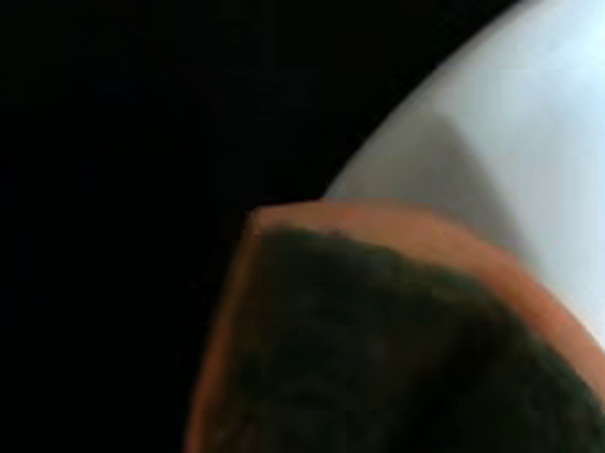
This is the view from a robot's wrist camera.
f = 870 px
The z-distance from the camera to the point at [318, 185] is 11.1 centimeters.
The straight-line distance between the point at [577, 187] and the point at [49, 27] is 7.0 centimeters.
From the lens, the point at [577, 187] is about 11.7 centimeters away.
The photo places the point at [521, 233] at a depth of 11.6 centimeters.
